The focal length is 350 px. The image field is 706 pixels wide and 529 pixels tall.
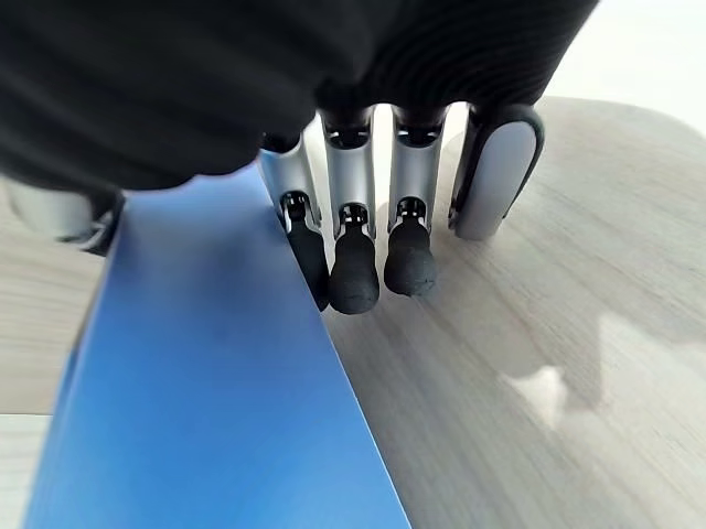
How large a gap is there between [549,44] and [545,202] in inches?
3.43

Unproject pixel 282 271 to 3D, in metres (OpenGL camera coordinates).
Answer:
(-0.015, 0.002, -0.099)

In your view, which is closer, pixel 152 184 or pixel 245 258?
pixel 152 184

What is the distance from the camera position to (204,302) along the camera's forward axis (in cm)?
8.1

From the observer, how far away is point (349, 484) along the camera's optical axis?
6.1 centimetres

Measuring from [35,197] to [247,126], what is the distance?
56mm

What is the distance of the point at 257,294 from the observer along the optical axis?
89 millimetres

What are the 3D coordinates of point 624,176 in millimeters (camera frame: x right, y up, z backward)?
(102, 36, -122)

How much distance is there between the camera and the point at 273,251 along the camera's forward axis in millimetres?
105

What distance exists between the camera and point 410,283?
10.8cm

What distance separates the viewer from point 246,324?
0.080 metres

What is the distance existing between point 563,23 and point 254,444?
88mm

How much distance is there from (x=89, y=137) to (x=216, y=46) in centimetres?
2.9

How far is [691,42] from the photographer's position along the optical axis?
122 millimetres

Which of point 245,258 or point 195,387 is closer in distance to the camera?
point 195,387

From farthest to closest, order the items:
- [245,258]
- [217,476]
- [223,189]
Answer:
1. [223,189]
2. [245,258]
3. [217,476]

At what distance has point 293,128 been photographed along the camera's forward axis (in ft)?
0.230

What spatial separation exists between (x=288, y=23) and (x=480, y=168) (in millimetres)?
67

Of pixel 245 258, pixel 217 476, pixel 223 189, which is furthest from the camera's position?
pixel 223 189

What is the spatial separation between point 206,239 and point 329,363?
5.2 centimetres

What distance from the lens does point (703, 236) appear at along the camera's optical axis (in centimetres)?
10.6

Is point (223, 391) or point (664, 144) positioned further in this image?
point (664, 144)

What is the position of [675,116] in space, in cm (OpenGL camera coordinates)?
(11.8, 5.7, -11.9)
